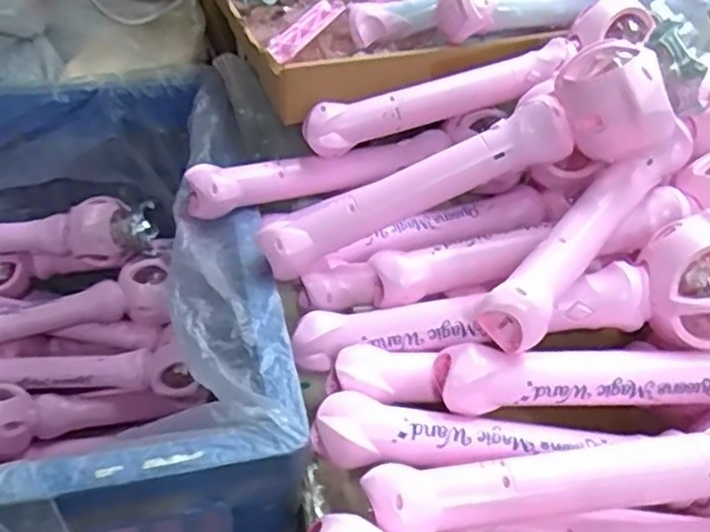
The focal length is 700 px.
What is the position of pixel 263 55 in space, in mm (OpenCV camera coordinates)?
(-85, -195, 650)

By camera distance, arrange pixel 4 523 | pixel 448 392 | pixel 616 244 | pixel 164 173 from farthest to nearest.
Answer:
pixel 164 173, pixel 616 244, pixel 448 392, pixel 4 523

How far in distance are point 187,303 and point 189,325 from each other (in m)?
0.027

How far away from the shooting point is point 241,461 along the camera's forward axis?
1.427ft

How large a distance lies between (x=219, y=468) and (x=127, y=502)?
68 millimetres

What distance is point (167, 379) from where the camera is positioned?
0.827 meters

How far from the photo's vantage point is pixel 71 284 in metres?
0.978

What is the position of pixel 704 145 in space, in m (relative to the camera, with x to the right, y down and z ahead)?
(0.294, -0.101, 0.589)

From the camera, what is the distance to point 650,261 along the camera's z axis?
0.505 m

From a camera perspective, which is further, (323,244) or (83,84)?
(83,84)

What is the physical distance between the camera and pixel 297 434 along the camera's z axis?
1.446 ft

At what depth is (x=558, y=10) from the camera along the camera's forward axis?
67.2 cm

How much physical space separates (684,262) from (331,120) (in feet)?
1.031

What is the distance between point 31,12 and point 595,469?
80.9 centimetres

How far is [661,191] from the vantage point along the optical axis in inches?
22.17

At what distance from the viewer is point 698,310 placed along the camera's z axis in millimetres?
485

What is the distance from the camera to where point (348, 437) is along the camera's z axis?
1.477 feet

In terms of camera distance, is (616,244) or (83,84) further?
(83,84)

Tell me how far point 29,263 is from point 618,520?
0.763 m

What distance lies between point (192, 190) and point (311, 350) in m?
0.207

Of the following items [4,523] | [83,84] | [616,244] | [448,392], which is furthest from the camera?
[83,84]

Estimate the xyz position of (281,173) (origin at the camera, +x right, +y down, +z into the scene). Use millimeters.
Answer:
(-67, -85, 642)
